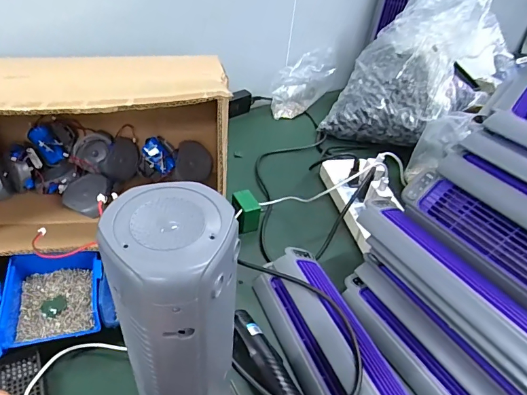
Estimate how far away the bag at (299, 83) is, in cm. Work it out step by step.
Edge pixels: (270, 105), (336, 60)
Physical size ~ 19.8 cm
Apparent size = sqrt((336 - 270)**2 + (105 - 60)**2) = 80 px
Focal length ~ 390 px
Distance from the camera = focal length * physical size / apparent size = 390 * 19.8 / 80 = 96.5 cm
